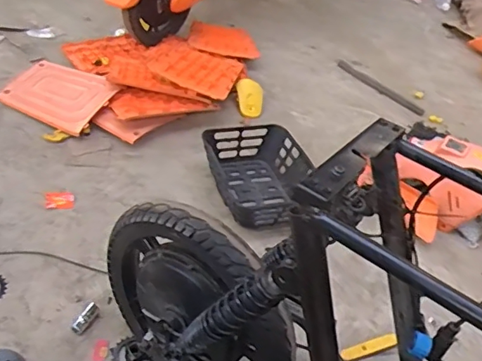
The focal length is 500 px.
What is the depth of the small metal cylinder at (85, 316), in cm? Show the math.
Edges: (97, 305), (74, 333)
Real size: about 7.4 cm
Size in the image = sqrt((97 - 74)^2 + (333 - 305)^2) = 36 px
Distance = focal length * real size / size in the image = 500 * 7.4 / 36 = 102.8 cm
